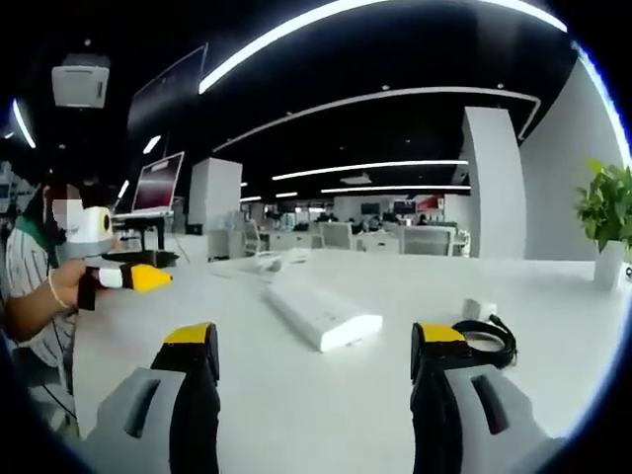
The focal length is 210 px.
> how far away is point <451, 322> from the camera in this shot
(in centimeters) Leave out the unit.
25.0
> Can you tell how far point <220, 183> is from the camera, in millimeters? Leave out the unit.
4474
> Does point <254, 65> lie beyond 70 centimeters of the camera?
Yes.
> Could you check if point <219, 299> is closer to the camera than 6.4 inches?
No.
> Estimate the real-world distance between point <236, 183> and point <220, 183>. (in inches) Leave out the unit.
17.0
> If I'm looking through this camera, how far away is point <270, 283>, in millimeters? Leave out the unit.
484
